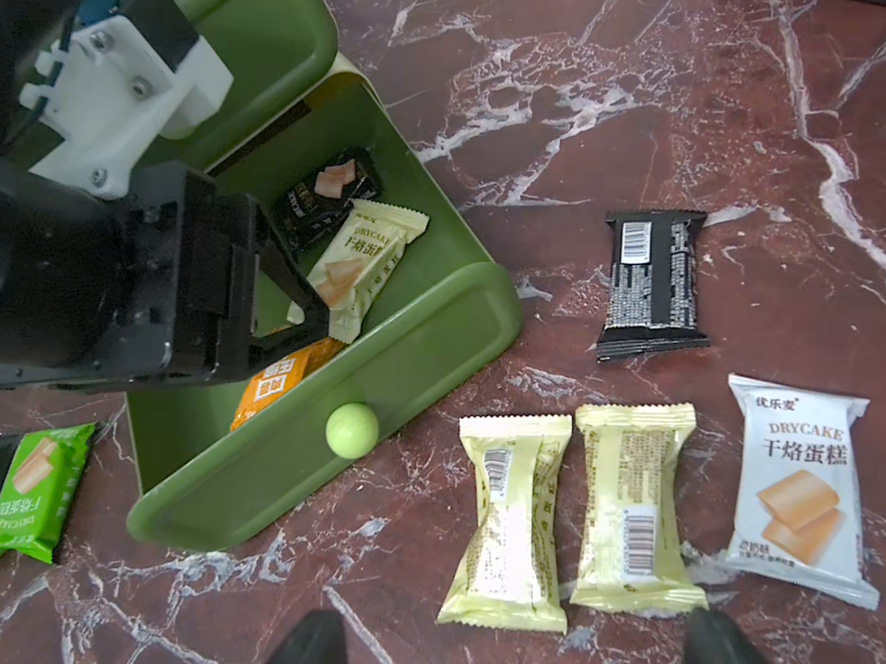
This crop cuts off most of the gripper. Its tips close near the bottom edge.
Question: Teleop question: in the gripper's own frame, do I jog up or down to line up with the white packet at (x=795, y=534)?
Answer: down

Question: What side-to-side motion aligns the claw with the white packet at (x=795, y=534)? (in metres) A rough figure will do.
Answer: 0.11 metres to the right

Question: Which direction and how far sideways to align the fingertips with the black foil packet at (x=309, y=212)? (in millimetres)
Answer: 133 millimetres to the left

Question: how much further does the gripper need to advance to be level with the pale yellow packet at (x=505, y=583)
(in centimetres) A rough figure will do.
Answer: 10 centimetres

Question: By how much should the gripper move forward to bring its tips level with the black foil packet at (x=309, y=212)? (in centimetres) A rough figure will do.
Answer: 29 centimetres

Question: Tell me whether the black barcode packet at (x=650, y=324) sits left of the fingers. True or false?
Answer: false

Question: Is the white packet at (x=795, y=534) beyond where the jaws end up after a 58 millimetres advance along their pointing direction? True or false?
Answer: true

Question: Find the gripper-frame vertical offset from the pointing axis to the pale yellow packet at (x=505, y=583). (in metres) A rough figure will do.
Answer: 0.11 metres down

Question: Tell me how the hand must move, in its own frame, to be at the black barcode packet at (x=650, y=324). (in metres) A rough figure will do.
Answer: 0.07 metres to the right / 0.04 metres down / 0.18 metres forward

